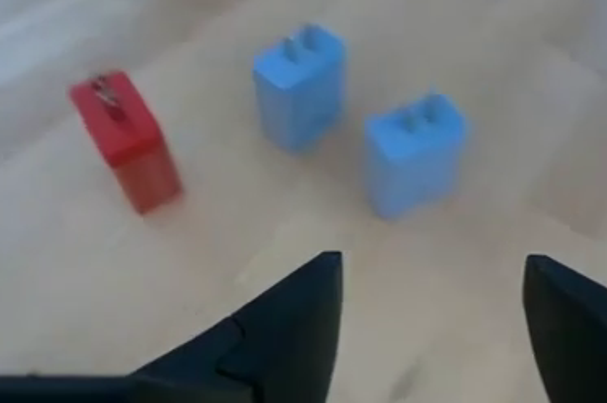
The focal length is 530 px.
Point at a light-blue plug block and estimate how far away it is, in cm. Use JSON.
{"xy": [300, 70], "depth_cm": 26.5}
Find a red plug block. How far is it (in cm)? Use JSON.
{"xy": [119, 121], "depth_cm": 23.6}
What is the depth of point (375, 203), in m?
0.28
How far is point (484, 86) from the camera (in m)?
0.35
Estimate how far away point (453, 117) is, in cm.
25.9
